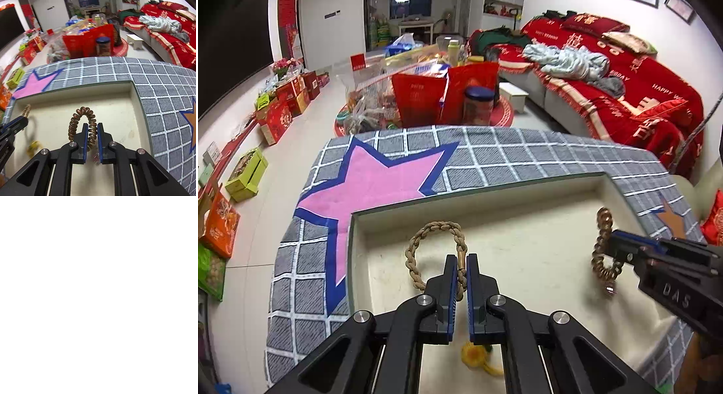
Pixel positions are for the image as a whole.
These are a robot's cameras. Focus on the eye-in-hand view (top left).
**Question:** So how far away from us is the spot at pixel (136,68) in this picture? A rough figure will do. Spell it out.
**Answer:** twenty-three centimetres

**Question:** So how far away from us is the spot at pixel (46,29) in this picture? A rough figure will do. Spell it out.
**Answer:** two hundred eighty-one centimetres

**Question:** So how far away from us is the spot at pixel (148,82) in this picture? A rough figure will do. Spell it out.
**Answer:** twenty centimetres

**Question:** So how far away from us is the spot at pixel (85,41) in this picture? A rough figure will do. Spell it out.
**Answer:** forty-six centimetres

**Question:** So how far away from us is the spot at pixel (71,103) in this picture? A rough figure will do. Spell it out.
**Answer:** eighteen centimetres

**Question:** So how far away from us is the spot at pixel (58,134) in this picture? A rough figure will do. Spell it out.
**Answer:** fifteen centimetres

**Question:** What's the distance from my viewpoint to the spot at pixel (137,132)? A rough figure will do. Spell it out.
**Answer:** fourteen centimetres

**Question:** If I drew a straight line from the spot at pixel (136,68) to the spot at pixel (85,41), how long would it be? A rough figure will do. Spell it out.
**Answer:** thirty-eight centimetres

